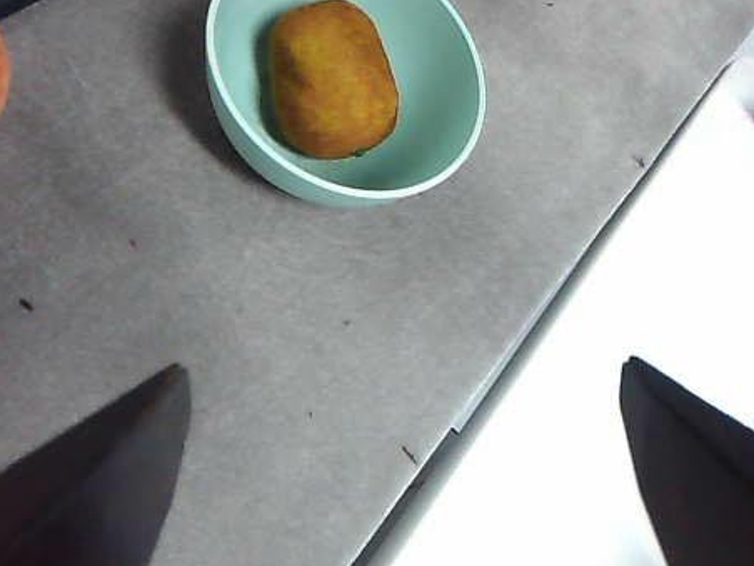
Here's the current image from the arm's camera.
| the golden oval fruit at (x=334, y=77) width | 0.052 meters. |
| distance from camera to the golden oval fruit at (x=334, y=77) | 0.313 meters. |
